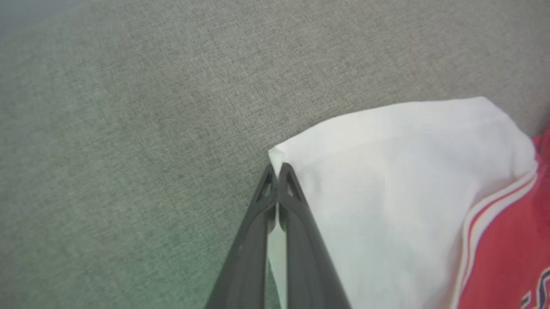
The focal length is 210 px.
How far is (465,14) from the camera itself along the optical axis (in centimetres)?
15.5

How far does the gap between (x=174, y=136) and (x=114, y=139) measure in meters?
0.027

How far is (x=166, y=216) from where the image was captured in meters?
0.093

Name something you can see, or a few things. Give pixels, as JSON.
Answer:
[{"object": "white sleeve", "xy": [386, 171]}]

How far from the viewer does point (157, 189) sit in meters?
0.094

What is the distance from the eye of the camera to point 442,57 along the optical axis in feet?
0.466

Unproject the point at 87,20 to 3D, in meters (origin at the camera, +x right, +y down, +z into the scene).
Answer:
(-0.100, -0.076, 0.101)

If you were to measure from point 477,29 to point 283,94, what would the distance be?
0.178 metres

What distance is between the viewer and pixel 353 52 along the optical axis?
4.99 inches

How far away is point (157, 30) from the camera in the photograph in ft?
0.350

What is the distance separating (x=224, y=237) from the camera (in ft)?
0.317

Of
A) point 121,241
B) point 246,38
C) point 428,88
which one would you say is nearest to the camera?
point 121,241

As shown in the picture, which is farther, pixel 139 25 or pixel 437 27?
pixel 437 27

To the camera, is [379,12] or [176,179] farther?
[379,12]

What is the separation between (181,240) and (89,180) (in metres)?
0.049

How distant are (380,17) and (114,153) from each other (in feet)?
0.585

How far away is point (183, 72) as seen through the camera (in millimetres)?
105

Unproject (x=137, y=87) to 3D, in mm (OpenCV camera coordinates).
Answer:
(-69, -38, 100)
